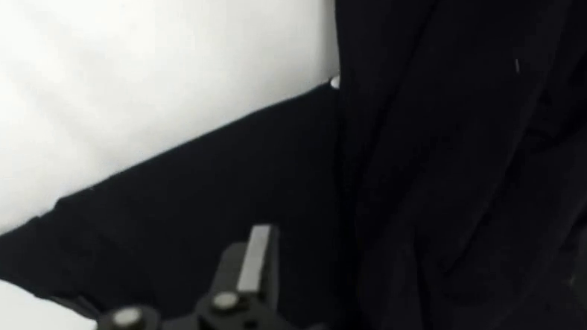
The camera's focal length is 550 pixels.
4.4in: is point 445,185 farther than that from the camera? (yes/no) yes
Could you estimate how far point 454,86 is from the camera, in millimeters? 261mm
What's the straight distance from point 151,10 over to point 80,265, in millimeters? 141mm
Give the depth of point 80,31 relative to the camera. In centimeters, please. 26.2cm
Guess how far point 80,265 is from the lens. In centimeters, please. 30.1cm
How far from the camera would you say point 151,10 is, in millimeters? 259mm
